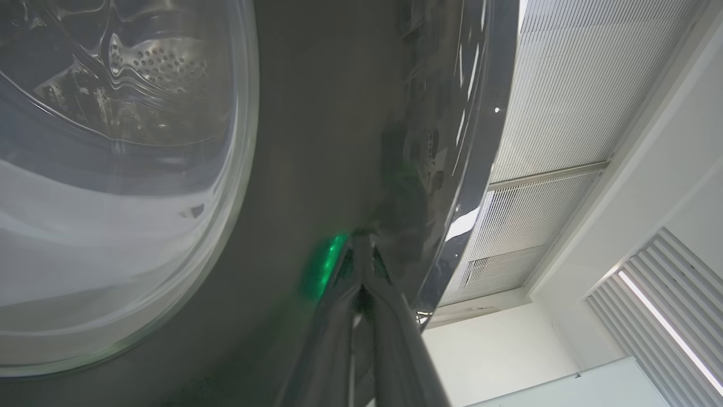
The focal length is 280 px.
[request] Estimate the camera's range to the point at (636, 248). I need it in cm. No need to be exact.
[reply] Measured from the camera, the point at (636, 248) is 174 centimetres away.
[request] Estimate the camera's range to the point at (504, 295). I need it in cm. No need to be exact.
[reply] Measured from the camera, the point at (504, 295) is 260 centimetres away.
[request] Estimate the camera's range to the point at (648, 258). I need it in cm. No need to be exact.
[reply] Measured from the camera, the point at (648, 258) is 172 centimetres away.
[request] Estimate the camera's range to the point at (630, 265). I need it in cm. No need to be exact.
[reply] Measured from the camera, the point at (630, 265) is 182 centimetres away.
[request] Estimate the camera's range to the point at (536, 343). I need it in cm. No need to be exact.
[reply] Measured from the camera, the point at (536, 343) is 224 centimetres away.
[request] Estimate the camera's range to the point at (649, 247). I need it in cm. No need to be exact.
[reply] Measured from the camera, the point at (649, 247) is 171 centimetres away.
